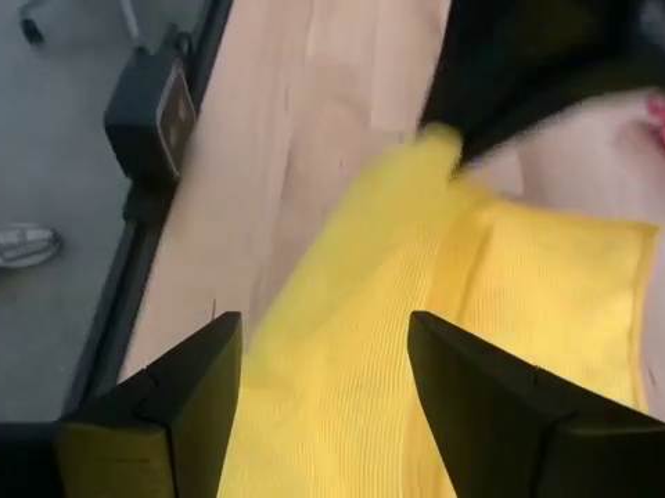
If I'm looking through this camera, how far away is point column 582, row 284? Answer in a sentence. The distance from the camera to point column 582, row 284 comes out to 24.7 cm.
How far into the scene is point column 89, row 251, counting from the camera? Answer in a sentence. From the viewpoint of this photo, point column 89, row 251 is 106.4 cm away.
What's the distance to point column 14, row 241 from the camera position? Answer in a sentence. The picture puts point column 14, row 241 at a depth of 97.3 cm.
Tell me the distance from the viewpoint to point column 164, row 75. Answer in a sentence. Looking through the camera, point column 164, row 75 is about 20.5 cm away.
